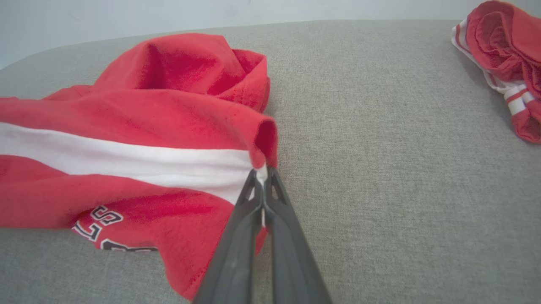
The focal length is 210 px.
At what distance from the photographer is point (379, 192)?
120 millimetres

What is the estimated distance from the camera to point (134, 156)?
0.116 meters

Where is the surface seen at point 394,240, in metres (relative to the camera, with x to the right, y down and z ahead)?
(0.064, 0.045, 0.104)

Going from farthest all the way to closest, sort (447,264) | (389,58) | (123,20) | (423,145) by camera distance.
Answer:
(123,20) → (389,58) → (423,145) → (447,264)

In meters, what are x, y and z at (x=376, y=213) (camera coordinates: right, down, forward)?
(0.059, 0.034, 0.113)

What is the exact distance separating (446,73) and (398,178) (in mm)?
138

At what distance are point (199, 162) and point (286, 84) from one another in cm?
11.2

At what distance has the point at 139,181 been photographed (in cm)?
11.4

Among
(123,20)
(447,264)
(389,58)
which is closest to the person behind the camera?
(447,264)

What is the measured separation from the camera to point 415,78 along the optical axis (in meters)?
0.181

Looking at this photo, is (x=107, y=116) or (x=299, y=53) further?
(x=299, y=53)

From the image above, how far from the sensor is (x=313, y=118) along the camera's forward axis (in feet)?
0.516

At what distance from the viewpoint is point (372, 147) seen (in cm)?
13.8

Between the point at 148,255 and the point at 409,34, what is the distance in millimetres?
338

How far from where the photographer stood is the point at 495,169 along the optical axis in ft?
0.402

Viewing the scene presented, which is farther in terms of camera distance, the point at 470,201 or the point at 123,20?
the point at 123,20

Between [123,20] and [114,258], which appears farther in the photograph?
[123,20]

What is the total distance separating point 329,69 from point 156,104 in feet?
0.512

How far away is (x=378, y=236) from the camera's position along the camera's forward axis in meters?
0.106

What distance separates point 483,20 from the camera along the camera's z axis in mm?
181

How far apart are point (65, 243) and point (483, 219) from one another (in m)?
0.243

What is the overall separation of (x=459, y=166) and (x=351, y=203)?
76 mm

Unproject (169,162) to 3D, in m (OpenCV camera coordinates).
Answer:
(-0.055, 0.005, 0.114)
